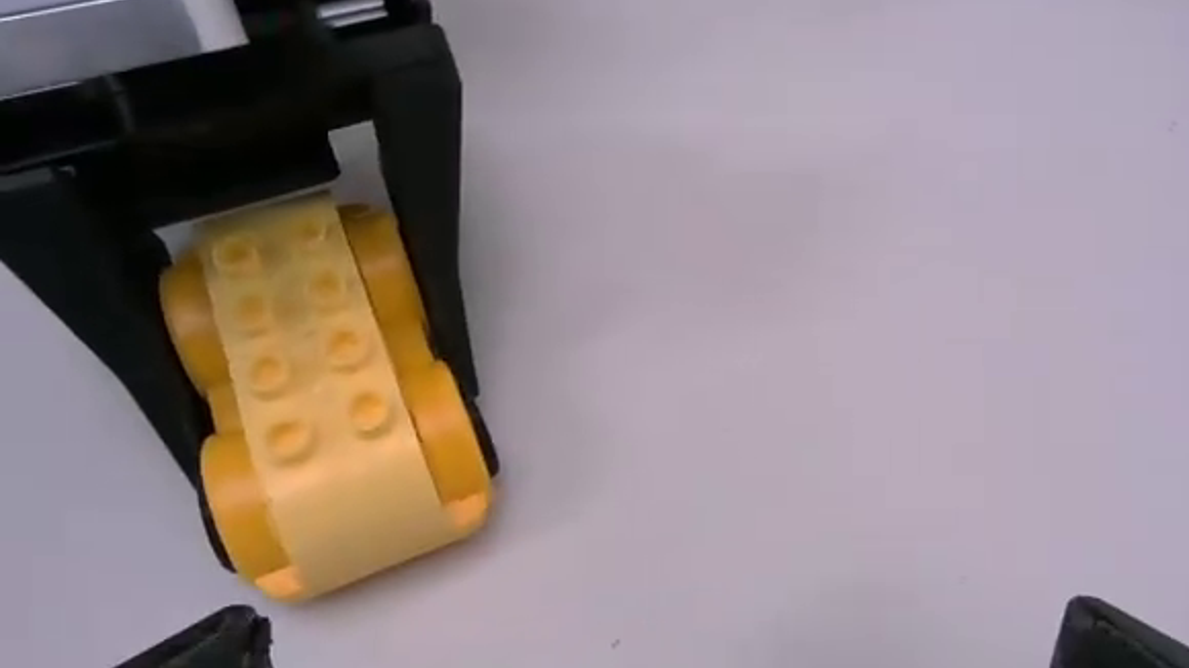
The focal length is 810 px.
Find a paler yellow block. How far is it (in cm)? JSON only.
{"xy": [343, 468], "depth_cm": 16.3}
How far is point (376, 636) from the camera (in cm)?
18.1
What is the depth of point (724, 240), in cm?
25.0
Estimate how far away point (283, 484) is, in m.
0.16
